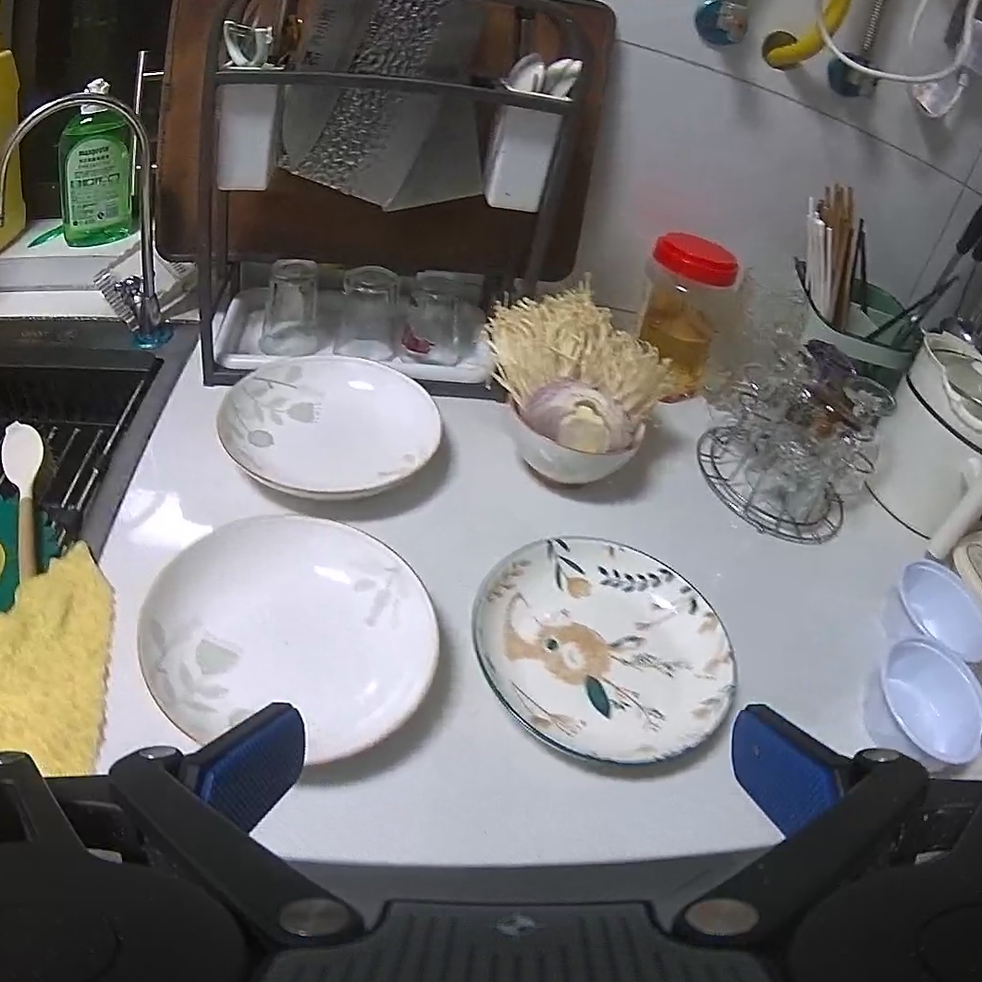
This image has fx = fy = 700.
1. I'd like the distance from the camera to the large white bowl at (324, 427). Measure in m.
about 0.578 m
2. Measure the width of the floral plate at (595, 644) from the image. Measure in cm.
about 18.3 cm
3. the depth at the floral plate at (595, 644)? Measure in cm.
about 48.2 cm
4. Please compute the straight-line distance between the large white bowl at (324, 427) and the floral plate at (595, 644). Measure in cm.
about 29.6 cm
